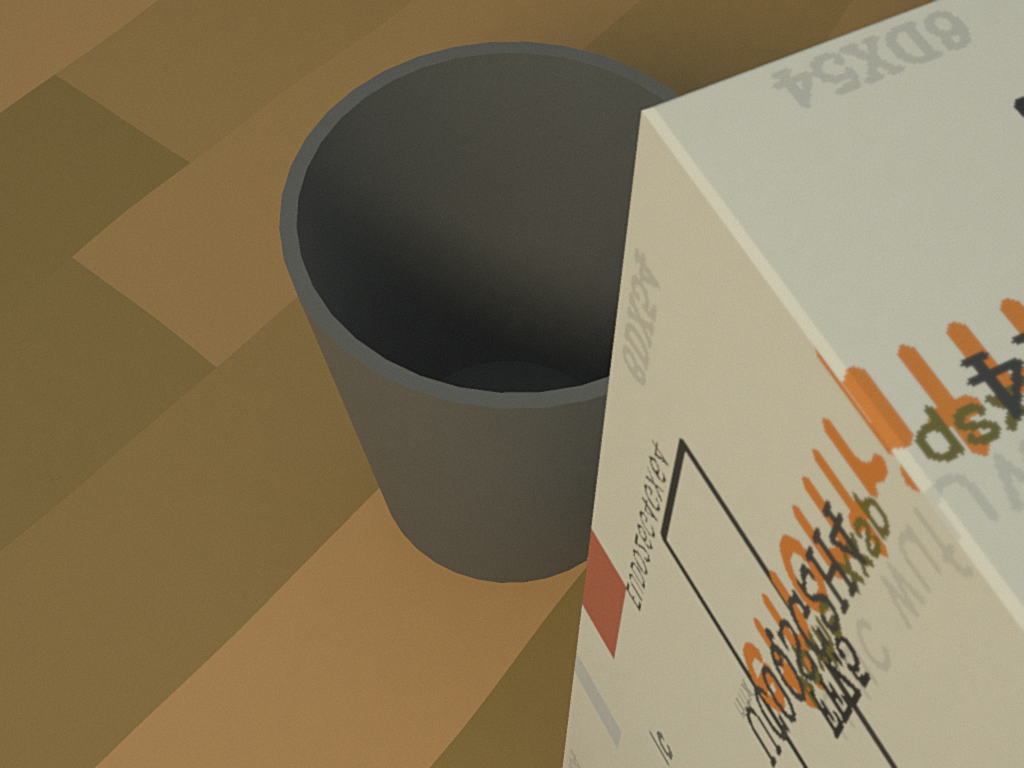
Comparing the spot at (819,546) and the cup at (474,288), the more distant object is the cup at (474,288).
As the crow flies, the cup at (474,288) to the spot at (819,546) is 198 millimetres.
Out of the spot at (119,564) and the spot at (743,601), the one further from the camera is the spot at (119,564).
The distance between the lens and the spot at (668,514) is 184 millimetres.
